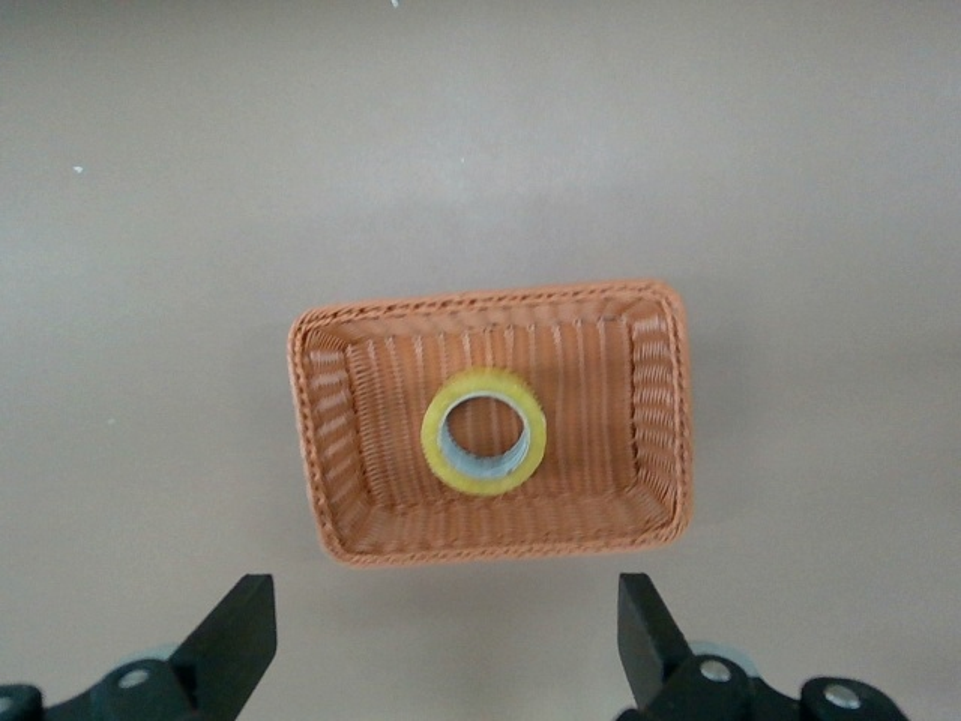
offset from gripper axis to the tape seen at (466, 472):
1 cm to the left, 7 cm down
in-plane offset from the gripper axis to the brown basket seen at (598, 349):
12 cm to the right, 4 cm up
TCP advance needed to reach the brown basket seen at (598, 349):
40 cm
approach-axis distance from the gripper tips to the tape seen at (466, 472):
37 cm
